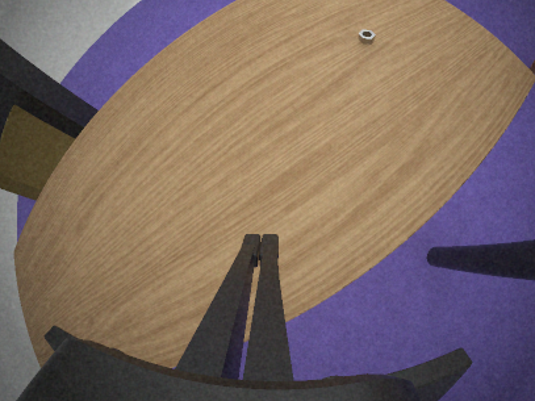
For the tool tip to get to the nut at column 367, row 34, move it 16.3 cm to the right, 23.0 cm up and 27.0 cm forward.
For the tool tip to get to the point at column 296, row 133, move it 3.2 cm to the right, 4.8 cm up and 21.1 cm forward.
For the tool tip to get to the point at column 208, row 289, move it 8.8 cm to the left, 15.2 cm down and 13.2 cm forward.
